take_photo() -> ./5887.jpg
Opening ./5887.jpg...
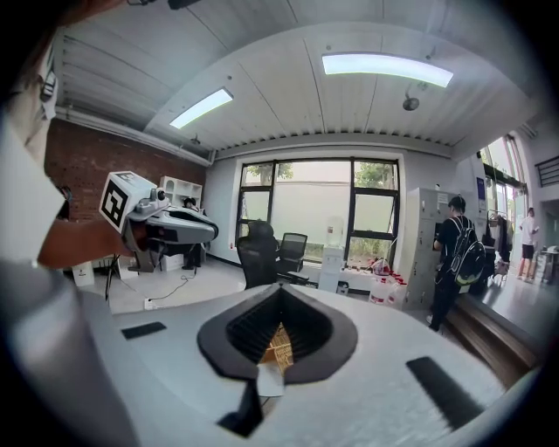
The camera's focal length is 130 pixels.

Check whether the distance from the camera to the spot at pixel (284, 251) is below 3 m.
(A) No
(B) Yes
B
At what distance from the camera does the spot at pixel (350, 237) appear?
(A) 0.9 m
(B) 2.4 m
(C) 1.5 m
B
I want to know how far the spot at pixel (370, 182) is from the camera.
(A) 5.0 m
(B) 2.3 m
B
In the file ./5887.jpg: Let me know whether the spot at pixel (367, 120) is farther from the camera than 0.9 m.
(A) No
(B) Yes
B
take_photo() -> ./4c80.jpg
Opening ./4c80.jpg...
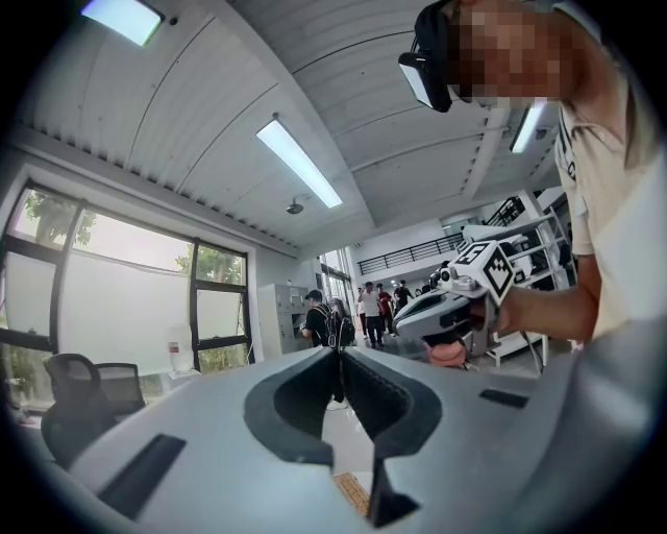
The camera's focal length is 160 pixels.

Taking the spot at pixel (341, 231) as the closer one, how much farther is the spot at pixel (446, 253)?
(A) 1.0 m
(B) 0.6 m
A
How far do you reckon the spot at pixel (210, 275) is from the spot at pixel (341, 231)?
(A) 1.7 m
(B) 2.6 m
B
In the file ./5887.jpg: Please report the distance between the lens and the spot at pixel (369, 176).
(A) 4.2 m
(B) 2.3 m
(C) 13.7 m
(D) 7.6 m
B
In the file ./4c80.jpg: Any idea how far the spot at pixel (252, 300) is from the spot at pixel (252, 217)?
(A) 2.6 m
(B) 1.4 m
B
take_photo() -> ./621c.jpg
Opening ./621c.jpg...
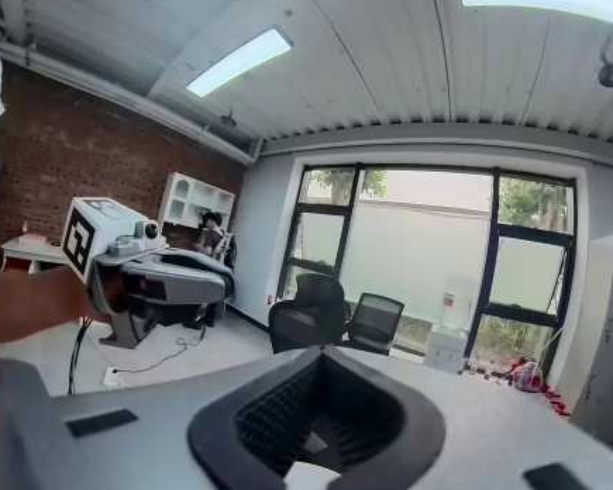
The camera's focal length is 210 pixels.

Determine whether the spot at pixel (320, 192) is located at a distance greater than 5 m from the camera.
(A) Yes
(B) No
B
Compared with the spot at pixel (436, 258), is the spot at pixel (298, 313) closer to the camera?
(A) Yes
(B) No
A
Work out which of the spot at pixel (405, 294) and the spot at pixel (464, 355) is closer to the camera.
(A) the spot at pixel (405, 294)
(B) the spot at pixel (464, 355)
B
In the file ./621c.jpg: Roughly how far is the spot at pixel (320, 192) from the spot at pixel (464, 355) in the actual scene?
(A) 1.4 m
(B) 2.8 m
B
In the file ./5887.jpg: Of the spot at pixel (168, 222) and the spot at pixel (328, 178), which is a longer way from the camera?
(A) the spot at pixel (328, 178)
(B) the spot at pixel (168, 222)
A
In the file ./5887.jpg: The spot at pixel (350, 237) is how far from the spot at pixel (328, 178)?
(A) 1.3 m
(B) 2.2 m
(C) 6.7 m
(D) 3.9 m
A
